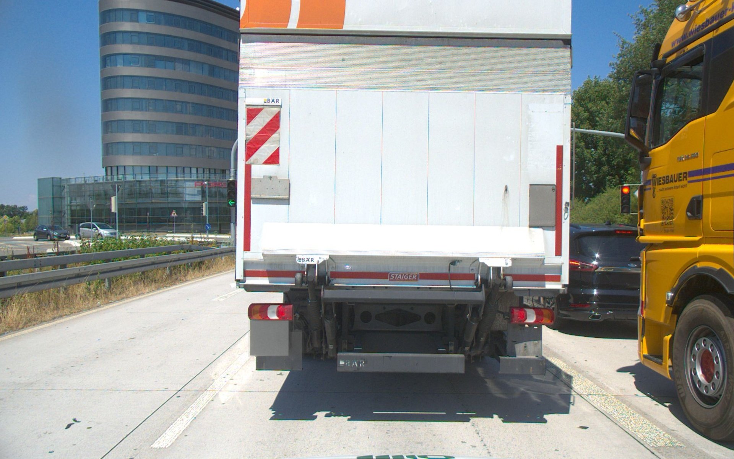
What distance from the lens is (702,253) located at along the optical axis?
4922 millimetres

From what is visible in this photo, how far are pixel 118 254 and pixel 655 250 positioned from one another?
12.0 meters

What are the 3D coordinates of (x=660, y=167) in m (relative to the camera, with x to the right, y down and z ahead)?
(2.65, -0.51, 5.69)

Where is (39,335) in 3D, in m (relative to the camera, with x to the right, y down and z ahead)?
(-4.63, 1.45, 8.57)

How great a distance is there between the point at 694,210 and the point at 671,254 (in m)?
0.49

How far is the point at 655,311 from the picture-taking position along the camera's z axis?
5.68m

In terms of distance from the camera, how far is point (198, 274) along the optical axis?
18446 mm

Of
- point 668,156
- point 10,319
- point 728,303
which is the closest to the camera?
point 728,303

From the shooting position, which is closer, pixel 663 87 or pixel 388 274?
pixel 388 274

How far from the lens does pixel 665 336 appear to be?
225 inches

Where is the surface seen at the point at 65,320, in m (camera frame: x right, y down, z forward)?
(-4.94, 1.45, 9.92)

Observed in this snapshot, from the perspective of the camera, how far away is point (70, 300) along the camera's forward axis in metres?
11.4

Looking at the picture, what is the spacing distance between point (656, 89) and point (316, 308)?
403 cm

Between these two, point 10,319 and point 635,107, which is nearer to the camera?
point 635,107

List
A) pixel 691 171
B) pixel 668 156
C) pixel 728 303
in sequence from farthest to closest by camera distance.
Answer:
pixel 668 156, pixel 691 171, pixel 728 303

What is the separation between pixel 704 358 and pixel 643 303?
102 cm

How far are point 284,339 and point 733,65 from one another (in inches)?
154

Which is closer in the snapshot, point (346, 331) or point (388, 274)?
point (388, 274)

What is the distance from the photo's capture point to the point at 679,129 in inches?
217

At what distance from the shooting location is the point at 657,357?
18.5ft

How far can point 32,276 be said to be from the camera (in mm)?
10154

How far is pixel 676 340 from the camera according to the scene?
5.35 metres

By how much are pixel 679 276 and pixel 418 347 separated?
7.52 ft
